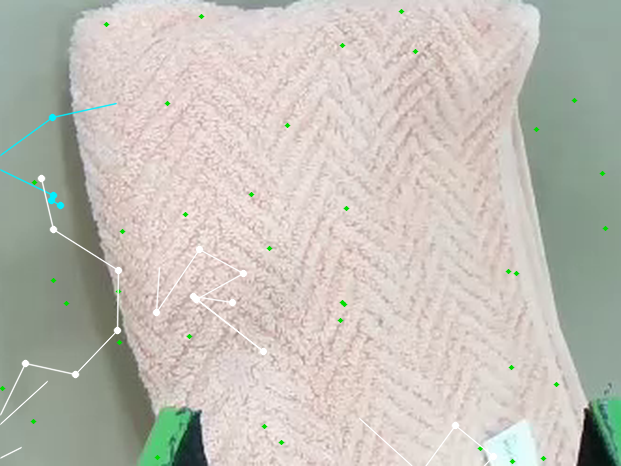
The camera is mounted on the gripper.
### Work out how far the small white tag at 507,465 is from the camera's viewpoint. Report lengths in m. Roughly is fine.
0.27

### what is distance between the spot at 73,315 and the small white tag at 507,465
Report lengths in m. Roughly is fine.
0.19

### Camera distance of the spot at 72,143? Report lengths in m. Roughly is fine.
0.26

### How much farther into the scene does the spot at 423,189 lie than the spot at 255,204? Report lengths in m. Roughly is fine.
0.04

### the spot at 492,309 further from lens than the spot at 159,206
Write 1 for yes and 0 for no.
1

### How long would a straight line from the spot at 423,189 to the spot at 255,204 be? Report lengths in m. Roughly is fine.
0.08

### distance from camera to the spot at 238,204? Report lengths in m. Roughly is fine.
0.24

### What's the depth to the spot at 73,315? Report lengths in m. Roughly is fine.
0.25

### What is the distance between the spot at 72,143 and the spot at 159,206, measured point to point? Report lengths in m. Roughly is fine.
0.06

